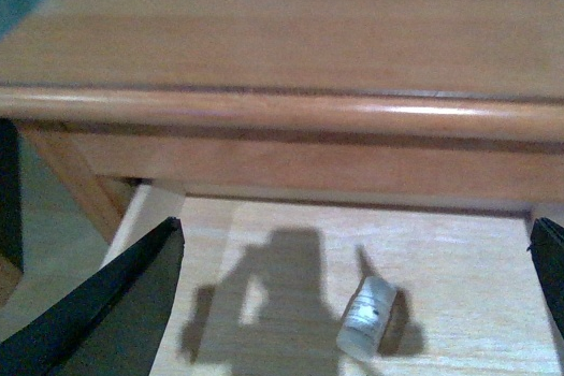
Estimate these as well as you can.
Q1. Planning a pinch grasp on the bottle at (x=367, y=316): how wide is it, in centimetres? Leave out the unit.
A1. 3.2

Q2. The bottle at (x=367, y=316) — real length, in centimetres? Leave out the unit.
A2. 6.1

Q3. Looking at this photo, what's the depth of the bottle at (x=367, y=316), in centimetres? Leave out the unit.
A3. 31.3

